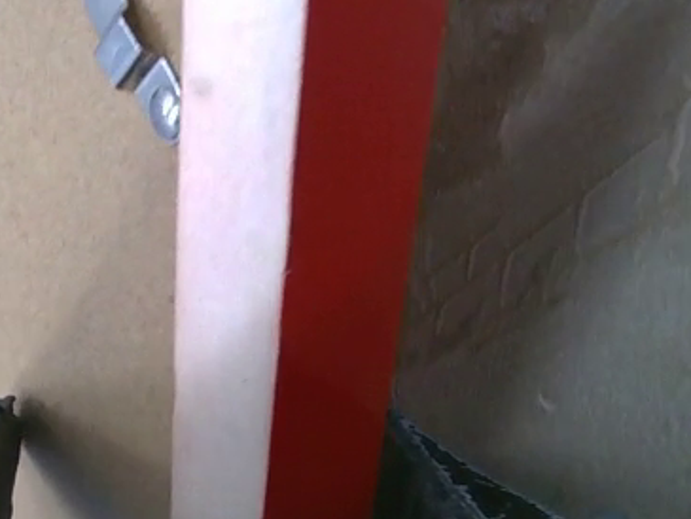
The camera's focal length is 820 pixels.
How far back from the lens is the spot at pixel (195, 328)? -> 0.092 m
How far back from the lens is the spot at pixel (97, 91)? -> 0.116 m
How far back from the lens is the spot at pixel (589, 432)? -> 0.140 m
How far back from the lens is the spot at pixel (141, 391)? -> 0.125 m
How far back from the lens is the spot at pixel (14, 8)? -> 0.125 m
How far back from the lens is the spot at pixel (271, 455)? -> 0.090 m
